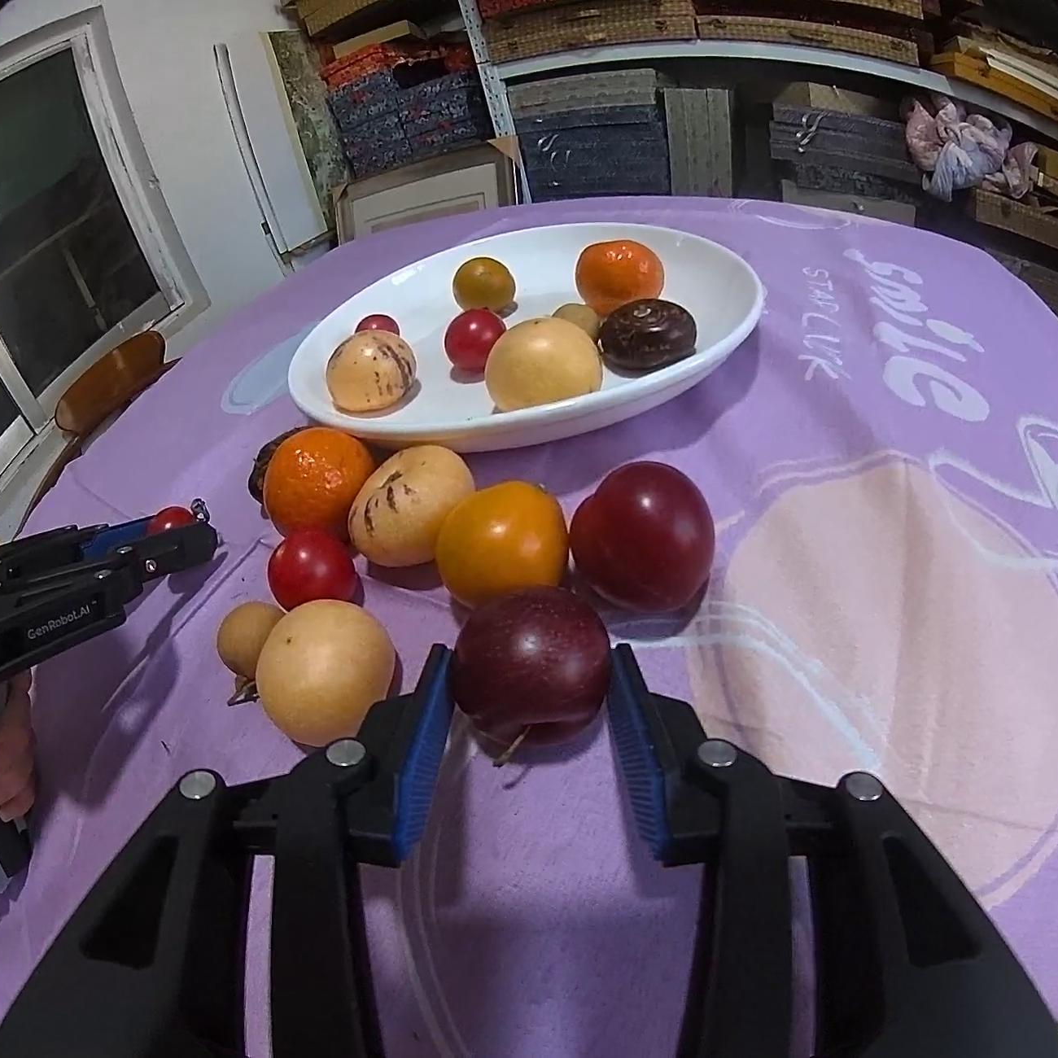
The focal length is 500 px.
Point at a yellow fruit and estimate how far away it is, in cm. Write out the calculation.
Pixel: (403, 504)
Endpoints: (373, 562), (443, 448)
Size in the image = √((443 - 373)² + (562 - 448)²) = 134 px
Real size ≈ 4.4 cm
Depth = focal length · real size / size in the image = 500 · 4.4 / 134 = 16.4 cm
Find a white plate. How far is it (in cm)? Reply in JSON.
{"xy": [719, 295], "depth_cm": 23.4}
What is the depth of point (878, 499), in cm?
14.9
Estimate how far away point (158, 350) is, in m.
0.823
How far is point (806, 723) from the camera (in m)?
0.109
